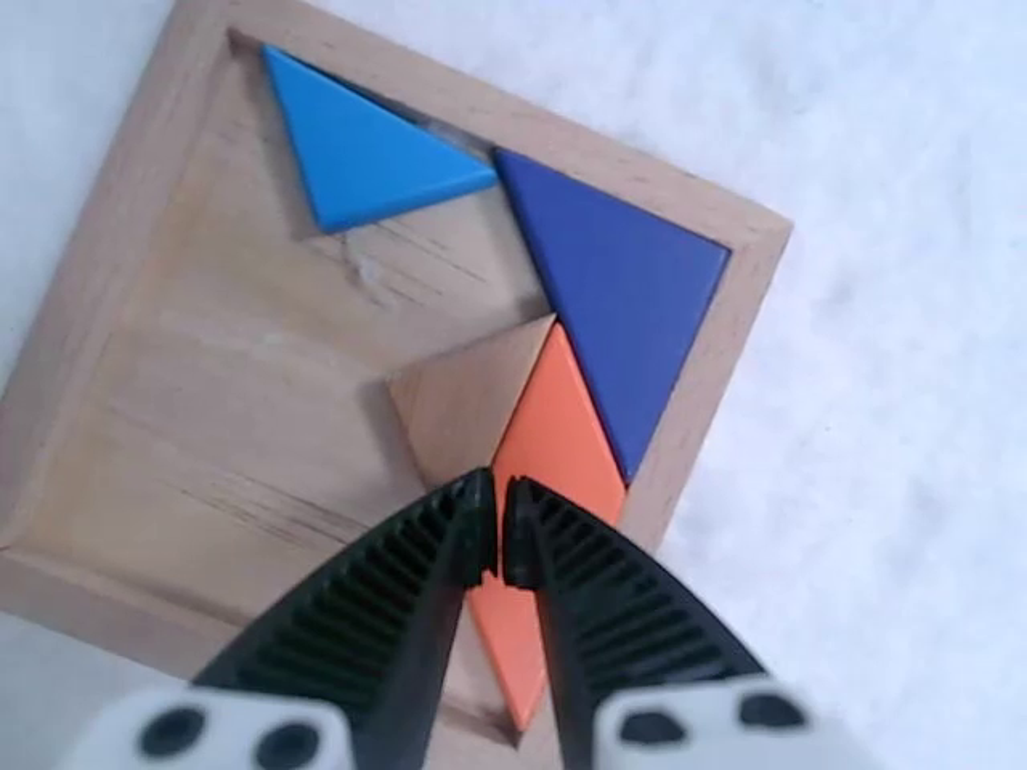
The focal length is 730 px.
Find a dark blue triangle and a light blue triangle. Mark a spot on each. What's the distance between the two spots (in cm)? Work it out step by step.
Dark blue triangle: at (629, 279), depth ≈ 13.7 cm
Light blue triangle: at (373, 167), depth ≈ 13.4 cm
Gap in the image plane ≈ 5.2 cm
Depth gap = 13.7 - 13.4 = 0.3 cm
Total distance = sqrt(gap in the image plane^2 + depth gap^2) = sqrt(5.2^2 + 0.3^2) = 5.2 cm
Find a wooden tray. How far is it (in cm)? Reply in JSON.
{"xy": [201, 440], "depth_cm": 13.9}
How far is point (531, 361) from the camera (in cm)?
13.5
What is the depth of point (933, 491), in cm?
15.0
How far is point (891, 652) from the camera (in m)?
0.150
